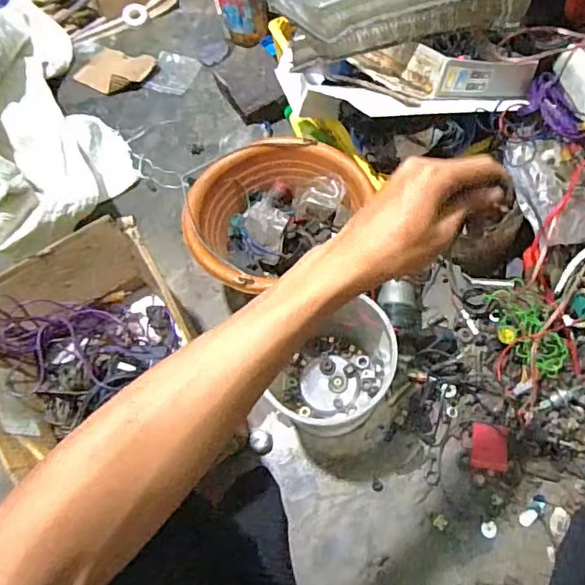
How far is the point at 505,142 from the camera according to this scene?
733mm

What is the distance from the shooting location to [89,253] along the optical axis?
29.06 inches

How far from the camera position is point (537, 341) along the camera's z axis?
69.1 centimetres

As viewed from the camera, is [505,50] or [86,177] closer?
[505,50]

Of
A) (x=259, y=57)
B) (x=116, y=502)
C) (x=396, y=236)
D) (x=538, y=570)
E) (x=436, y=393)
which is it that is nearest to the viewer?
(x=116, y=502)

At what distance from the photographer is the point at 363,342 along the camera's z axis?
31.40 inches

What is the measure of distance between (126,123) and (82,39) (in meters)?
0.292

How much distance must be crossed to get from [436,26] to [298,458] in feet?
2.101

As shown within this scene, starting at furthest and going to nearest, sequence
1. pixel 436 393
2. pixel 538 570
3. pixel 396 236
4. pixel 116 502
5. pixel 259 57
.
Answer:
pixel 259 57 → pixel 436 393 → pixel 538 570 → pixel 396 236 → pixel 116 502

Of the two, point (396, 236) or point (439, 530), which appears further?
point (439, 530)

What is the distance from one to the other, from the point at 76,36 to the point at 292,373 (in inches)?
35.54

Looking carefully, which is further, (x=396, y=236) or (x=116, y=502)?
(x=396, y=236)

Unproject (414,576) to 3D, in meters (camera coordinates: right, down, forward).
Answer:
(0.161, 0.357, 0.685)

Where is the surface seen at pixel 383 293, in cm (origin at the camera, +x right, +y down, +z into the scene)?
(14.0, -0.1, 77.7)

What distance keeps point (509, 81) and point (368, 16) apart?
0.252 m

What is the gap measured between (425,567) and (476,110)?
60.5 cm

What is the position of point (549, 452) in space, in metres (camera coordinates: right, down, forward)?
(0.354, 0.214, 0.700)

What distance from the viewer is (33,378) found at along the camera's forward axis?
0.718 metres

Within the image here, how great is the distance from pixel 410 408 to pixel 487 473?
13.2 centimetres

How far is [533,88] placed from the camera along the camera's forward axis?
2.522 feet

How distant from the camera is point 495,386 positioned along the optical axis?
0.721 meters

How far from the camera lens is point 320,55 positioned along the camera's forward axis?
724 mm

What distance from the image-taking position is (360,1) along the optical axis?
0.673 m
